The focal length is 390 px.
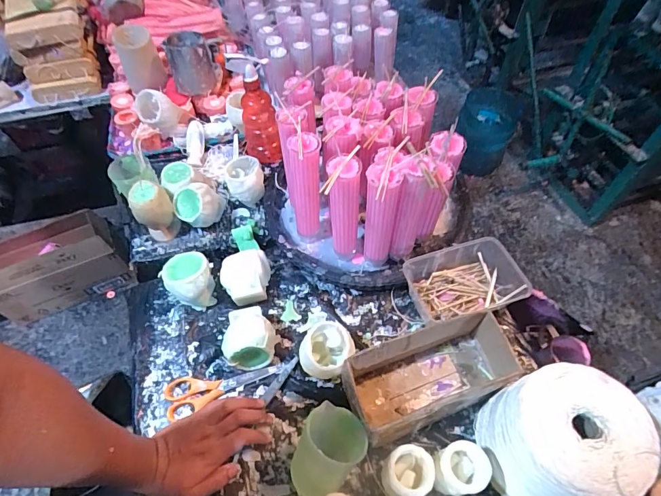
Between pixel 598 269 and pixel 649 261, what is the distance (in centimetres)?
20.5

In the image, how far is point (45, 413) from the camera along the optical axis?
326mm

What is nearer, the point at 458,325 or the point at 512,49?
the point at 458,325

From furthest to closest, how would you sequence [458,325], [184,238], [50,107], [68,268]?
1. [68,268]
2. [50,107]
3. [184,238]
4. [458,325]

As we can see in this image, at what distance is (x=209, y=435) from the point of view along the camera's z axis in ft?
1.681

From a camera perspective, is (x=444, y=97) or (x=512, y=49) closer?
(x=512, y=49)

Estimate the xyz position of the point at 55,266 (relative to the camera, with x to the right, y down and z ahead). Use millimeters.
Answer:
(-909, 60, 1307)

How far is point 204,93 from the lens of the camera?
874mm

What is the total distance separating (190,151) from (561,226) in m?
1.470

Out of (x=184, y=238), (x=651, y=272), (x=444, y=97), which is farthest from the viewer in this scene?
(x=444, y=97)

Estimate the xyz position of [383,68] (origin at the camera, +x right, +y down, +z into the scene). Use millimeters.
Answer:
(123, -412, 910)

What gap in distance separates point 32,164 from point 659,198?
9.041 ft

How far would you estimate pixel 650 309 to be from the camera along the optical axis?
1411mm

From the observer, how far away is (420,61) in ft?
7.677

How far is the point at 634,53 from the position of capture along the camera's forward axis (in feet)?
4.193

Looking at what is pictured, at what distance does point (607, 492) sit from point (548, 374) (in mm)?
109

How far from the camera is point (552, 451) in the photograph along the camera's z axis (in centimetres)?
37.9

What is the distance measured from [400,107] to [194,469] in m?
0.605

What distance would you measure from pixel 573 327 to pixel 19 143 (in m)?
2.215

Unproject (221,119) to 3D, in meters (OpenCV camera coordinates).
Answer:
(-0.239, -0.281, 0.867)

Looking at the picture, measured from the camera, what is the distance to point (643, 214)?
1655mm

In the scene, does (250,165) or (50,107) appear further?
(50,107)

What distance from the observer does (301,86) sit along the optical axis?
2.030ft
